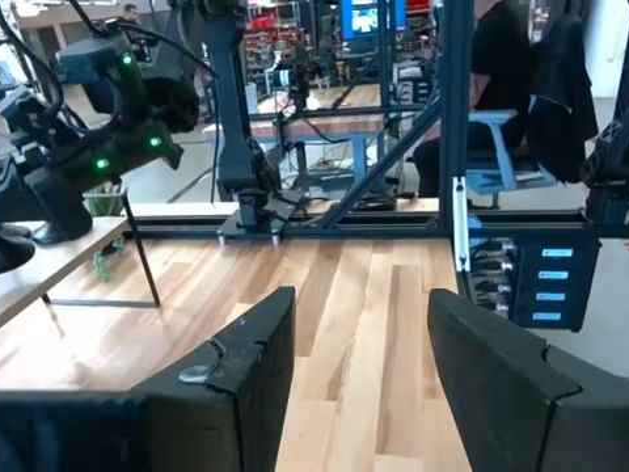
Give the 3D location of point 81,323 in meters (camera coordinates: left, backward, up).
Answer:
(0.345, -0.632, -0.129)

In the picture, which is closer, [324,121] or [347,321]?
[347,321]

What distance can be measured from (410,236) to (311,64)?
177.5 centimetres

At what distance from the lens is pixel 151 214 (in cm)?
95.7

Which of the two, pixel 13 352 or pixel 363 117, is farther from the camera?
pixel 363 117

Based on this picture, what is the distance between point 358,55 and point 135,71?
7.454 feet

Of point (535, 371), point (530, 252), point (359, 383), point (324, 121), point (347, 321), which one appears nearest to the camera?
point (535, 371)

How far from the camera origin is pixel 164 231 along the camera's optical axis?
87.1 centimetres

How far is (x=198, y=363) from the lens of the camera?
0.07m

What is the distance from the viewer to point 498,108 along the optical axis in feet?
6.96

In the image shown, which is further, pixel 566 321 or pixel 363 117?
pixel 363 117

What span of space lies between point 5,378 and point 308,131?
1.60 meters

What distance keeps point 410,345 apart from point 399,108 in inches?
66.02

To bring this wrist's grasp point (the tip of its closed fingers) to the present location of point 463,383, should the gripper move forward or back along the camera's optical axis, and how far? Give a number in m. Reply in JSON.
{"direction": "back", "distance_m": 0.024}

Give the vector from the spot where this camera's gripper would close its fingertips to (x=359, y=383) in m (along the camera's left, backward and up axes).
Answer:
(-0.039, -0.367, -0.146)

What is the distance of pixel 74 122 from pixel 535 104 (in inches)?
85.22

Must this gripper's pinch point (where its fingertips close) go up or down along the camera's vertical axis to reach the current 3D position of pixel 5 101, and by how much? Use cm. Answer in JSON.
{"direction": "up", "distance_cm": 14.4}

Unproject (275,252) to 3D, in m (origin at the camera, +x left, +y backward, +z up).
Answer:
(0.071, -0.785, -0.030)

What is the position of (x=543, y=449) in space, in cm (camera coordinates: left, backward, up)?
(-3.3, -6.0, -3.1)

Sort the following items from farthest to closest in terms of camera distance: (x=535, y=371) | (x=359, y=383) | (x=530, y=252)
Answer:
(x=530, y=252), (x=359, y=383), (x=535, y=371)

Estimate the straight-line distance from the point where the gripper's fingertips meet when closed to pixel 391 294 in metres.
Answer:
0.54

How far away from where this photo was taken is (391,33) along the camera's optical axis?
2.01m

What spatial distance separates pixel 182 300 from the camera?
26.13 inches

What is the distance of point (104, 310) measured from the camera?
0.66 meters

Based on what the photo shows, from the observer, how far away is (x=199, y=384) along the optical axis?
61mm

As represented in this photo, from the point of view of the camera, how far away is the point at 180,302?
66.0 cm

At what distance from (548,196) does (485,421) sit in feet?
7.95
